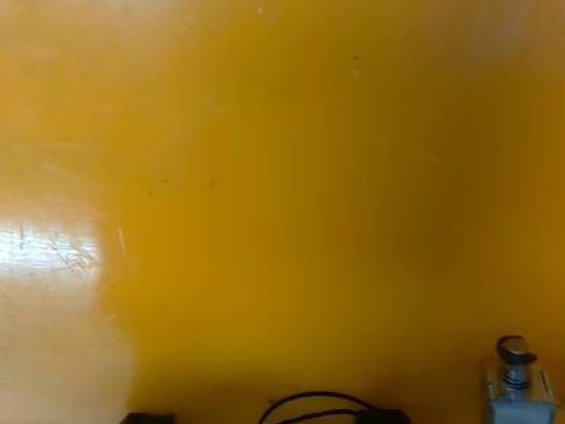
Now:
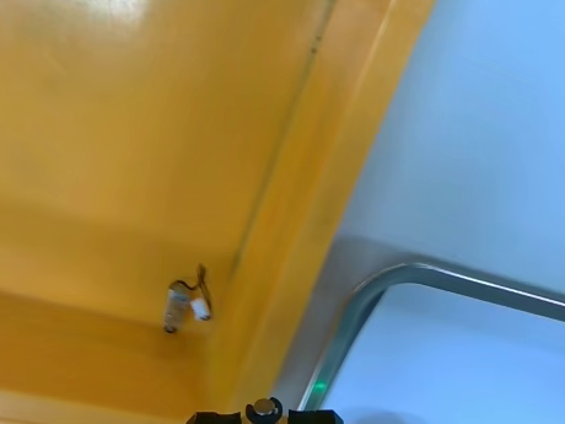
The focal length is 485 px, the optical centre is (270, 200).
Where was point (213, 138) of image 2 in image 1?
[479, 233]
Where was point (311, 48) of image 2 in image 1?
out of view
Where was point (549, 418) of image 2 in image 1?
out of view
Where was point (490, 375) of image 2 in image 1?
out of view
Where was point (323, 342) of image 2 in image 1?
out of view
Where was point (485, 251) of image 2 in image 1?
out of view
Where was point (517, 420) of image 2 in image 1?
out of view
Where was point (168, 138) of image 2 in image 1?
[356, 251]
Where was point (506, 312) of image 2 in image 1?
out of view
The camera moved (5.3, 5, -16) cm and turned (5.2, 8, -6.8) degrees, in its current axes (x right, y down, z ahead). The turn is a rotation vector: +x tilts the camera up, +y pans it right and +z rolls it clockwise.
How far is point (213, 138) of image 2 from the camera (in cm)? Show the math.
Same point in image 1: (479, 233)
Lens distortion: small
With the camera's turn undone = (479, 233) rotated by (-5.2, -8, 6.8) degrees = (397, 295)
Disparity in x = 397 − 213 = 184 px
Pixels from centre = 397 − 270 = 127 px
Depth = (focal length × move right − pixels from centre × move ahead) / disparity = (485 × 5.3 − 127 × (-16)) / 184 = (2570.5 − (-2032)) / 184 = 4602.5 / 184 = 25.0 cm
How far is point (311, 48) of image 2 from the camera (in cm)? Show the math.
Same point in image 1: out of view, so can't triangulate
Estimated depth ≈ 24.1 cm
